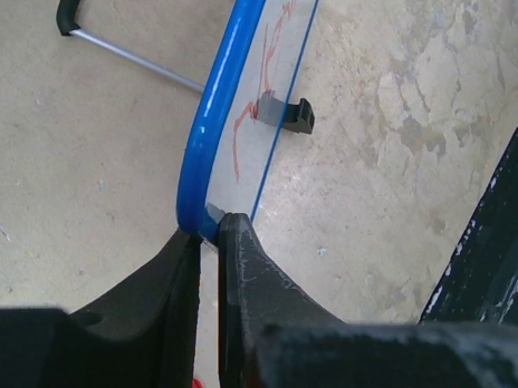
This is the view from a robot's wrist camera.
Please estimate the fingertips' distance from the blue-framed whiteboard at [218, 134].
63 mm.

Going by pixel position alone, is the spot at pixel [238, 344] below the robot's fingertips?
Yes.

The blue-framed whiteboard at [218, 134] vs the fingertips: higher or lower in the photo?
Higher.

